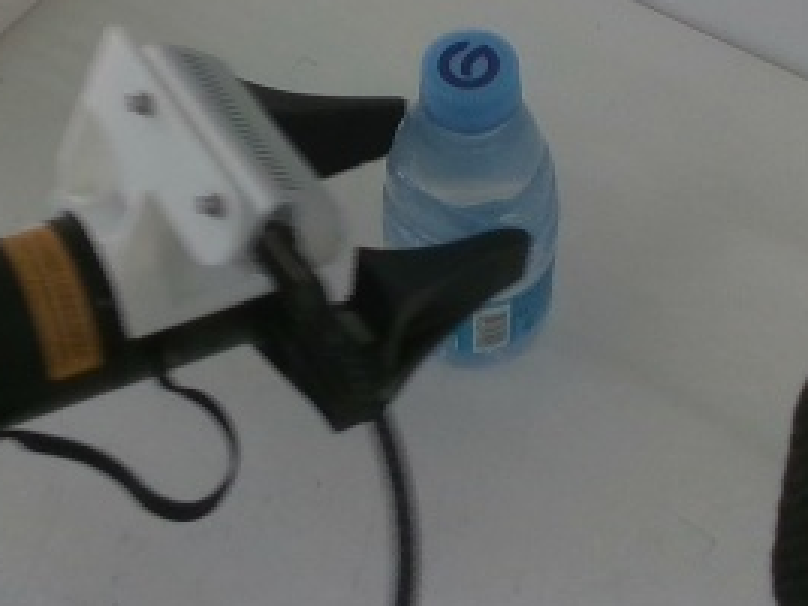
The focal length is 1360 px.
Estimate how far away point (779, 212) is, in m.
0.571
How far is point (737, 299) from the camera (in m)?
0.552
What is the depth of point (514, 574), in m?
0.503
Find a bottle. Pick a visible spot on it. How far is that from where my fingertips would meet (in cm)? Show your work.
Where the fingertips would meet: pixel (368, 467), depth ~ 11.9 cm
Bottle: pixel (468, 164), depth ~ 42.5 cm
Ahead = object depth - fingertip depth = 42.5 - 11.9 = 30.6 cm
Right of the fingertips ~ 4.8 cm
Down from the fingertips ~ -1.3 cm
Straight-line distance = sqrt(ahead**2 + right**2 + down**2) = sqrt(30.6**2 + 4.8**2 + (-1.3)**2) = 31.0 cm
